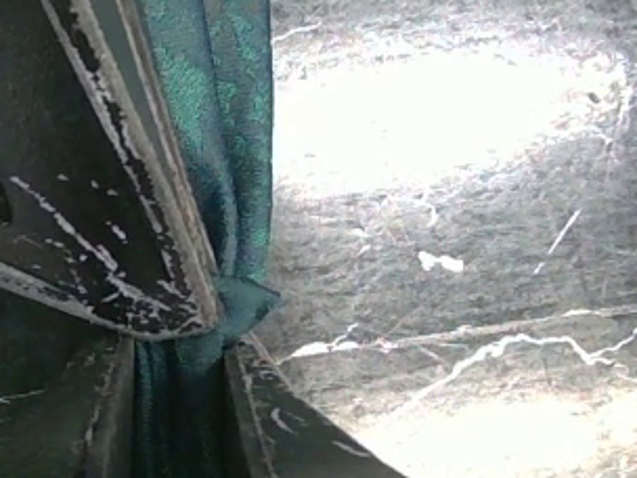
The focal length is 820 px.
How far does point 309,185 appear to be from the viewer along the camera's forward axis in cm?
15.5

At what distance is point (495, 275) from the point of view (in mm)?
161

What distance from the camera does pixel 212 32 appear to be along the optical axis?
0.498 ft

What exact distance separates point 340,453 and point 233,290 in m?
0.048

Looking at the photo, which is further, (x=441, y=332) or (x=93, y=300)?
(x=441, y=332)

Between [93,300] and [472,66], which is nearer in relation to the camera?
[93,300]

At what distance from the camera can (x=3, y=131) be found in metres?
0.094

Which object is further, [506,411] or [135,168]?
[506,411]

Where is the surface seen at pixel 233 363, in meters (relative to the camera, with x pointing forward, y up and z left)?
(0.129, -0.020, 0.014)

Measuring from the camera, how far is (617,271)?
164 millimetres

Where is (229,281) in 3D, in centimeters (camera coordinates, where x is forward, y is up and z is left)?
(13.7, -0.7, 1.5)

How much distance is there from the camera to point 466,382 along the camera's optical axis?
6.33 inches

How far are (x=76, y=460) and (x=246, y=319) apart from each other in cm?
5.5

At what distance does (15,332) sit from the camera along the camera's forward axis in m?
0.148

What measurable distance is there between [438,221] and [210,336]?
0.051m

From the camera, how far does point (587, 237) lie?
0.536 feet

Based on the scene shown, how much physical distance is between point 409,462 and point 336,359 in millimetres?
24

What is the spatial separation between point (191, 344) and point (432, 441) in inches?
2.12

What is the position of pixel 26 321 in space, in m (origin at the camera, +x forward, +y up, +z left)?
(0.148, -0.016, 0.055)

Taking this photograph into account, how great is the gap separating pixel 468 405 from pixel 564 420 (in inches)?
0.74

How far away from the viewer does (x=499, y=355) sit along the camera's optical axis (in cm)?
16.2
